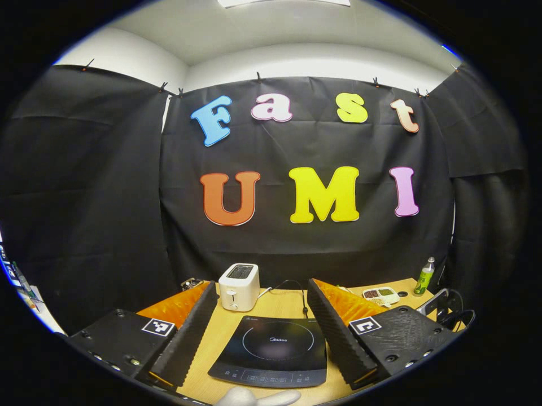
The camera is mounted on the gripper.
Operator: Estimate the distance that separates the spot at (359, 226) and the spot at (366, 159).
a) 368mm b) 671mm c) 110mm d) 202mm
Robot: a) 368mm
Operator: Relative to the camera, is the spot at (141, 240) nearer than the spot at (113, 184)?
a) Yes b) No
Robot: b) No
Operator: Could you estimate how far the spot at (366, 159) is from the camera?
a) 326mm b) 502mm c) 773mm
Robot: c) 773mm
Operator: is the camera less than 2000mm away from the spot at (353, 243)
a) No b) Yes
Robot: b) Yes
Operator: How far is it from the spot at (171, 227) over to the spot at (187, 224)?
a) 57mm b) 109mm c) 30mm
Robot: b) 109mm
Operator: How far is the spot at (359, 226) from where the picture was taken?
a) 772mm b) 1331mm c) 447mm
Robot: a) 772mm
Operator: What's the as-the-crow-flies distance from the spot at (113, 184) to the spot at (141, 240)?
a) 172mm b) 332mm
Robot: b) 332mm
